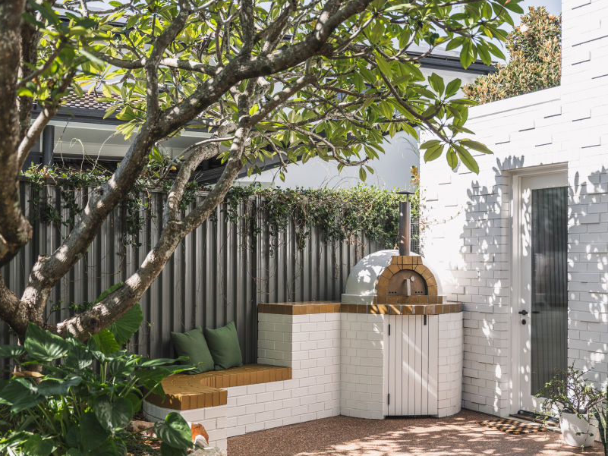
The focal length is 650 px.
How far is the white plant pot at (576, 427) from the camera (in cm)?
546.9
